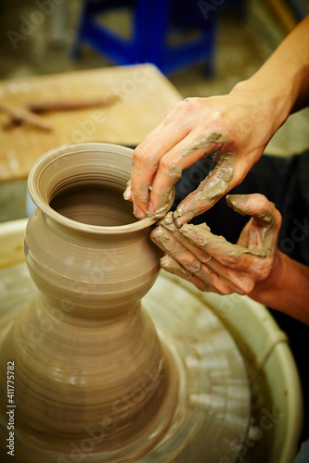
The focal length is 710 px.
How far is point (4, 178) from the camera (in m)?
1.00
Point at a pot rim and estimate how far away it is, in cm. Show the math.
Pixel: (67, 220)
Edge pixels: (35, 163), (145, 228)
Size in pixels = √((145 − 35)² + (228 − 163)²) = 128 px
True size ≈ 10.7 cm
Distance from the camera = focal length × true size / size in pixels = 710 × 10.7 / 128 = 59.4 cm
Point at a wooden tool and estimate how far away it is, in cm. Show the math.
Pixel: (70, 105)
Edge pixels: (27, 108), (119, 99)
Size in pixels = √((119 − 27)² + (108 − 99)²) = 92 px
True size ≈ 15.1 cm
Distance from the camera = focal length × true size / size in pixels = 710 × 15.1 / 92 = 116.5 cm
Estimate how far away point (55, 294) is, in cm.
60.7
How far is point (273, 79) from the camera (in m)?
0.71
